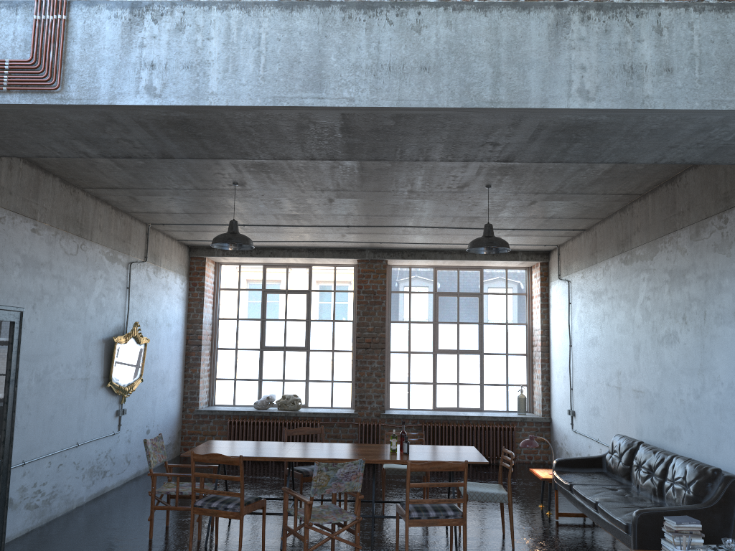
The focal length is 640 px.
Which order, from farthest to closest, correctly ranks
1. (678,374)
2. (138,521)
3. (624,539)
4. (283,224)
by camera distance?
1. (283,224)
2. (138,521)
3. (678,374)
4. (624,539)

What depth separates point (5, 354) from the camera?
5350 millimetres

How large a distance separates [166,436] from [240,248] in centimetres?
502

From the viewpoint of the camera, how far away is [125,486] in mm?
9006

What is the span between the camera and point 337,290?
1284 centimetres

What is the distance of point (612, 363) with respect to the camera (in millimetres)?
8546

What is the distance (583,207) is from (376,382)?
5.26 meters

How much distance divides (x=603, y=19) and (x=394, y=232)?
21.7 ft

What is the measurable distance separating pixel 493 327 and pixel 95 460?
7.59 metres

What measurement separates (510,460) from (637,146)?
150 inches

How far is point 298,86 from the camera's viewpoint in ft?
12.5

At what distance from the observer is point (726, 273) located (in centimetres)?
573

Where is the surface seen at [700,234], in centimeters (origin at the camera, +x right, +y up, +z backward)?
(325, 40, -622)

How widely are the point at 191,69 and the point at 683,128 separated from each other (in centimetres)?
310

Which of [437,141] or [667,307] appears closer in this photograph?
[437,141]

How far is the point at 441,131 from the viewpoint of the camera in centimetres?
420

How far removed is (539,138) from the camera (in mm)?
4302

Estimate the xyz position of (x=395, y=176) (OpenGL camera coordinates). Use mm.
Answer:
(312, 1095, -7013)

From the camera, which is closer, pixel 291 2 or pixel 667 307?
pixel 291 2

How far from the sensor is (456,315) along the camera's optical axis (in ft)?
41.8

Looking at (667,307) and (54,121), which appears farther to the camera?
(667,307)

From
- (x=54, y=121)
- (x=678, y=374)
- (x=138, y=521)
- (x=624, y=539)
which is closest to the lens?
(x=54, y=121)

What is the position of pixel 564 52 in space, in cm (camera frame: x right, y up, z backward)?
(118, 134, -380)
